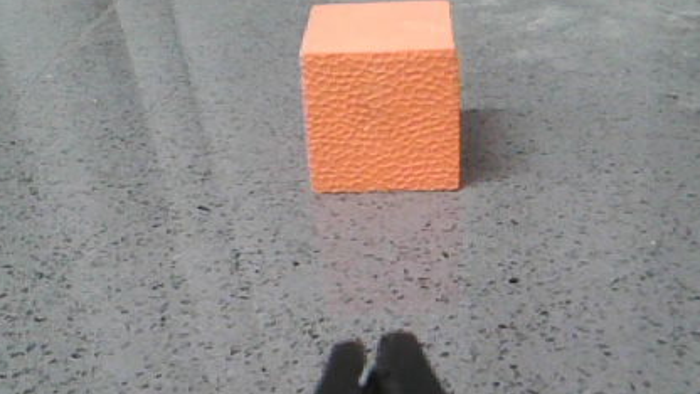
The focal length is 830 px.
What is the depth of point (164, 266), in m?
0.29
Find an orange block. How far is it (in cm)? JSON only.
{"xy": [379, 59], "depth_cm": 30.5}
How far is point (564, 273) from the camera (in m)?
0.28
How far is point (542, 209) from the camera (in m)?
0.31
